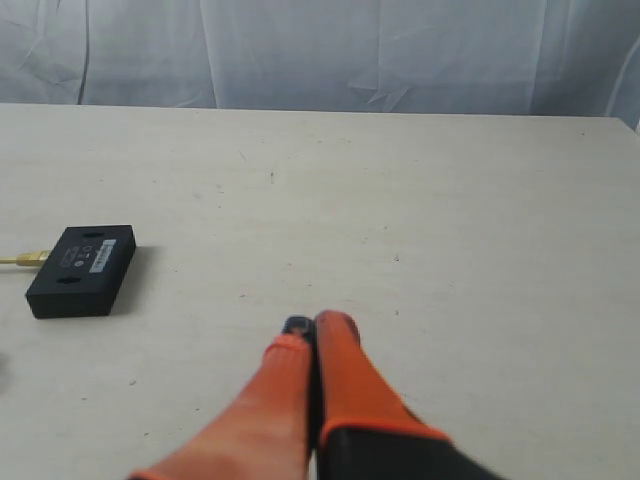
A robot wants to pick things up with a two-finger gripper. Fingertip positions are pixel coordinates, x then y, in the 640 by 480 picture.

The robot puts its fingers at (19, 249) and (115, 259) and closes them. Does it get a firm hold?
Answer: No

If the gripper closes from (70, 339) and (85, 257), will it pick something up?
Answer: No

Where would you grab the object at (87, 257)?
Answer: [[13, 302], [142, 286]]

